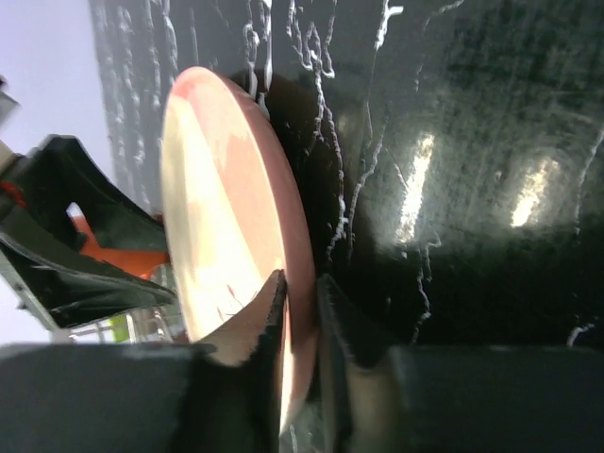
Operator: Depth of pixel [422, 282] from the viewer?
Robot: approx. 11.0 centimetres
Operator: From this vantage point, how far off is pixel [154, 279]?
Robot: approx. 49.8 centimetres
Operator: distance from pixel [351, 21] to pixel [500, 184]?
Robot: approx. 6.8 centimetres
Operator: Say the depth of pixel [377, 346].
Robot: approx. 7.5 centimetres
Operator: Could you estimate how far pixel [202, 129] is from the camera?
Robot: approx. 21.8 centimetres
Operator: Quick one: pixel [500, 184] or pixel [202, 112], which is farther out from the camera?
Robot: pixel [202, 112]
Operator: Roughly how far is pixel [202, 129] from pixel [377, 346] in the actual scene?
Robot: approx. 18.2 centimetres
